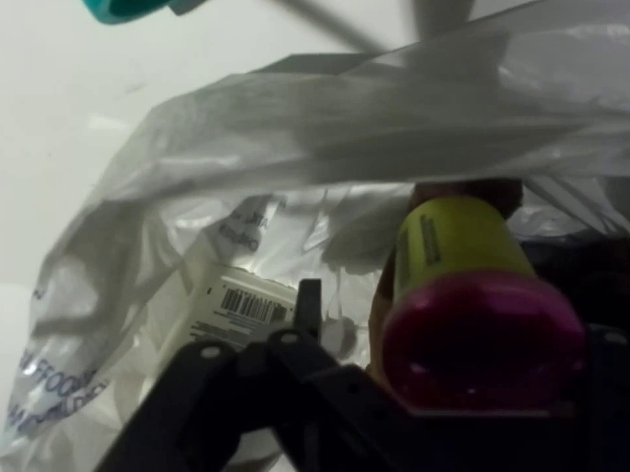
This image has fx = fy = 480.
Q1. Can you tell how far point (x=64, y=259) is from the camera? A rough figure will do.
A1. around 12 cm

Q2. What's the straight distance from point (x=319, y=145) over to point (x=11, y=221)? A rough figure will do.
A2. around 18 cm

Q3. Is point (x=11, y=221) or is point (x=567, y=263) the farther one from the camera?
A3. point (x=11, y=221)

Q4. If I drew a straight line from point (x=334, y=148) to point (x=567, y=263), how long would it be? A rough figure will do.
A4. around 11 cm

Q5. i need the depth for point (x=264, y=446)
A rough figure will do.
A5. around 16 cm

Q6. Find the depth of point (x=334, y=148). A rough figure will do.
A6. around 11 cm

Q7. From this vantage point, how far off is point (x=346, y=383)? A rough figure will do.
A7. around 9 cm

